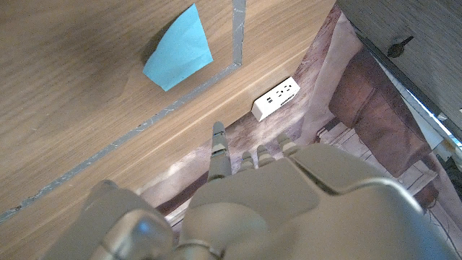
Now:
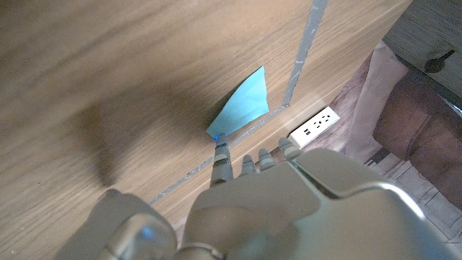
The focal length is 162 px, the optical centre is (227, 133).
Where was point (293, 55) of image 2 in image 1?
[228, 0]
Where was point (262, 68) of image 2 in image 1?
[194, 7]
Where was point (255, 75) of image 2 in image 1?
[188, 14]
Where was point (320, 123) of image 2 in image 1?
[281, 92]
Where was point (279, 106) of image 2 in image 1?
[230, 63]
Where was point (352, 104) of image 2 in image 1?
[314, 77]
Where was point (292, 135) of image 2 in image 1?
[256, 103]
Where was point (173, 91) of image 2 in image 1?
[84, 9]
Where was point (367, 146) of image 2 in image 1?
[323, 115]
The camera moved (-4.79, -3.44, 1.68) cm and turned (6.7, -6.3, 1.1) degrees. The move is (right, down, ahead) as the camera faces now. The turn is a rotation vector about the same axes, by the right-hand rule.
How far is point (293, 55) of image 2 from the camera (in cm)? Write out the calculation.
In image 1: (228, 0)
Lens distortion: small, but non-square pixels can throw off triangulation
Estimated depth ≈ 16.5 cm
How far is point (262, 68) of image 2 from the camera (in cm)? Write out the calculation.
In image 1: (194, 7)
Lens distortion: small, but non-square pixels can throw off triangulation
Estimated depth ≈ 14.9 cm
